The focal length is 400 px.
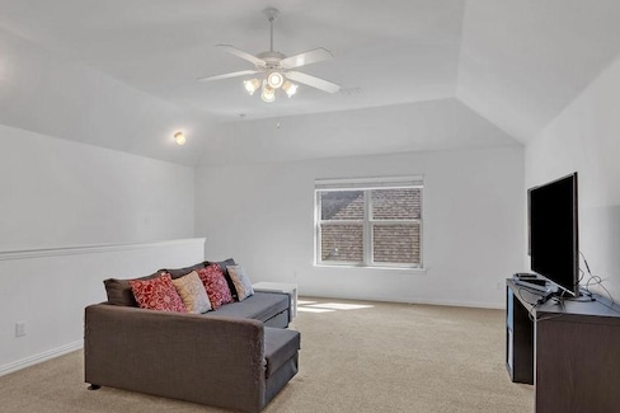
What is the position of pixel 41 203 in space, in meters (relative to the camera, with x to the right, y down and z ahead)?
(-2.75, -0.02, 4.00)

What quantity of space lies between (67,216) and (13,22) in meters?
2.16

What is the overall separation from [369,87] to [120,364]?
11.6 ft

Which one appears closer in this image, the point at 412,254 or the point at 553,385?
the point at 553,385

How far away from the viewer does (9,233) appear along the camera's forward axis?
366 centimetres

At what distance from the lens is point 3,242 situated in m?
3.59

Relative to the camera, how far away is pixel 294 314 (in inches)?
194

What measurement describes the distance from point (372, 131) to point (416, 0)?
303 cm

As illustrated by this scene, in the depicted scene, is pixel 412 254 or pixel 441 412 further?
pixel 412 254

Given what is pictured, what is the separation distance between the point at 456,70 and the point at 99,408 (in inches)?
162

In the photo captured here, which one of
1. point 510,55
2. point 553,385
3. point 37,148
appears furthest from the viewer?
point 37,148

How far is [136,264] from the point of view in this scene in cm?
472

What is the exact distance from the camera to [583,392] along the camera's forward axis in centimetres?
219

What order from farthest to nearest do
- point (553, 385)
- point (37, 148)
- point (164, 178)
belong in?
point (164, 178) > point (37, 148) > point (553, 385)

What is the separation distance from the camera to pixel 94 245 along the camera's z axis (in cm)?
411

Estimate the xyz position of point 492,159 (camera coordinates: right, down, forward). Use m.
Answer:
(2.56, -0.65, 5.79)

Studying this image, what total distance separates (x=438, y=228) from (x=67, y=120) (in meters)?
4.93

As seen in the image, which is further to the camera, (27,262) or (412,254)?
(412,254)

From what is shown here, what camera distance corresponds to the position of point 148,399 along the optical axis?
107 inches

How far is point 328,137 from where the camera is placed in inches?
235

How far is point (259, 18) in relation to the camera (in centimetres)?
289

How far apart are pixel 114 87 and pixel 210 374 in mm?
3106

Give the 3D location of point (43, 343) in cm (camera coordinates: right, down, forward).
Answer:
(-246, 127, 354)
